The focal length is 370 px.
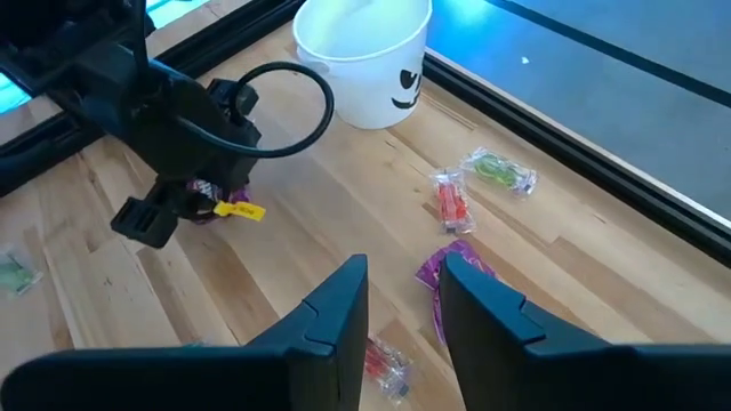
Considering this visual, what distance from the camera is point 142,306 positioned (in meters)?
0.379

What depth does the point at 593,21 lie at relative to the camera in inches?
69.72

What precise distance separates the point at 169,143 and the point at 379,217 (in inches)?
8.45

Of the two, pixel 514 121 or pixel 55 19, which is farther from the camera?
pixel 514 121

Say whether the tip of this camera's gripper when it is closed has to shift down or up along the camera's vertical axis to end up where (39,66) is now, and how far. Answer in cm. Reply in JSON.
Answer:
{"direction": "up", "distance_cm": 10.0}

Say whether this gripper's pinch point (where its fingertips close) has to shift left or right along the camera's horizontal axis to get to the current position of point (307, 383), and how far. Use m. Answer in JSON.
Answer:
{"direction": "left", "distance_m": 0.017}

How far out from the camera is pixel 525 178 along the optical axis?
0.383 m

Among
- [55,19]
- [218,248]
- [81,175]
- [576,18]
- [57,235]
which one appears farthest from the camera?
[576,18]

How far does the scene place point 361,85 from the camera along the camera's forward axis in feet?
1.254

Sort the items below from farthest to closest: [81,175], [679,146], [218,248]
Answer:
[679,146] → [81,175] → [218,248]

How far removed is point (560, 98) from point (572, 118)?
11.5 cm

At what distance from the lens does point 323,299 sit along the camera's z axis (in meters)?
0.074

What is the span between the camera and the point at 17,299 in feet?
1.332

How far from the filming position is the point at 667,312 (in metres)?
0.304

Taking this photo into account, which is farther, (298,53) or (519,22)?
(519,22)

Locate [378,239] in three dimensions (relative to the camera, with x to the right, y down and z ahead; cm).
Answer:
(0.9, 3.3, 37.9)

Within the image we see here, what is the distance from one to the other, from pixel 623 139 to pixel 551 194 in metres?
1.291

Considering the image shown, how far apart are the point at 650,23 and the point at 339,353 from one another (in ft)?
7.435

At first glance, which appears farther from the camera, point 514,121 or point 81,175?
point 81,175

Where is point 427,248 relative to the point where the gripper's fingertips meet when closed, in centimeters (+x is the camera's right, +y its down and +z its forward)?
(4.6, 2.2, 25.7)

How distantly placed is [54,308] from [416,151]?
0.428m

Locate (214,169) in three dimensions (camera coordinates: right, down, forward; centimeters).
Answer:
(-12.4, -3.0, 29.7)

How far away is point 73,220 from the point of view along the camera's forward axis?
454mm

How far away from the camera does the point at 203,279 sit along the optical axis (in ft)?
1.264

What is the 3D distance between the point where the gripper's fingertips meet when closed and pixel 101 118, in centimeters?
22.2

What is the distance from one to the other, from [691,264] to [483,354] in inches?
14.05

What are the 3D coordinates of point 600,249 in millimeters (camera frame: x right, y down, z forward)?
(211, 39, 339)
